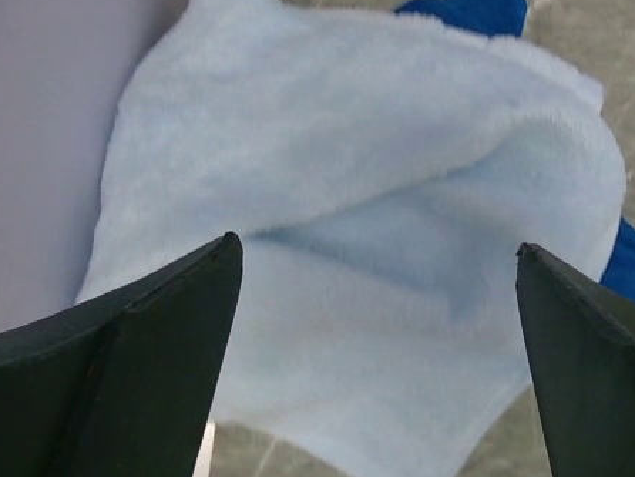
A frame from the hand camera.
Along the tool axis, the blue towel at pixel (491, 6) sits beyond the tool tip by 18.3 centimeters.
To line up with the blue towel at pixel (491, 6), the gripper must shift right.
